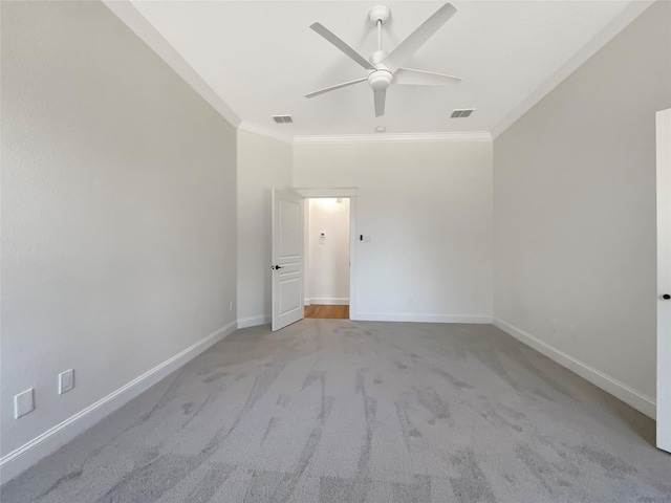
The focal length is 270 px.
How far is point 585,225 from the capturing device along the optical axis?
2486mm

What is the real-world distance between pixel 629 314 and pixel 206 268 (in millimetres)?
3925

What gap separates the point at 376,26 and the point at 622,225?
2498mm

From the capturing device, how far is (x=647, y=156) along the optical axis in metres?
1.95

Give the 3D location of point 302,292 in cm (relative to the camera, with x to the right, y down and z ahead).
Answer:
(-56, 70, 458)

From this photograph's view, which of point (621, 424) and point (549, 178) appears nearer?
point (621, 424)

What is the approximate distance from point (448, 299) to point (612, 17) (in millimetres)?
3424

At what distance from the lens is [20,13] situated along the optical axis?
142 centimetres

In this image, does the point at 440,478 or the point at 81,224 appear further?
the point at 81,224

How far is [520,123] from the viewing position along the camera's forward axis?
11.5 ft

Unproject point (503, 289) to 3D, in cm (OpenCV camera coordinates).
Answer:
(244, 56, 395)

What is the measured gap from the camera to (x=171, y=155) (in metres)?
2.56

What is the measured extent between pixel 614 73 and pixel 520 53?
2.42ft

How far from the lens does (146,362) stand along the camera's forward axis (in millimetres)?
2281

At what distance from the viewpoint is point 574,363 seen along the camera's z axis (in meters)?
2.60

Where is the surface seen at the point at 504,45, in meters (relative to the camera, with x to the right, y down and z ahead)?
(1.48, -1.81, 2.39)

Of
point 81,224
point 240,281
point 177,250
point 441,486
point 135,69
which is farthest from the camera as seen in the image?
point 240,281

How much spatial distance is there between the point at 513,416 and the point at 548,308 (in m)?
1.61

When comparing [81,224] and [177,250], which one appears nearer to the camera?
[81,224]

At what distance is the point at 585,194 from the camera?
248cm

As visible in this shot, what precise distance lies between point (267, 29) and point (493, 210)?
3.82m

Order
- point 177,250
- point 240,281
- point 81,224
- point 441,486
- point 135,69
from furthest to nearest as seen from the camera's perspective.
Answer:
point 240,281
point 177,250
point 135,69
point 81,224
point 441,486

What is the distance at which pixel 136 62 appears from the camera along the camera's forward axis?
7.11 ft
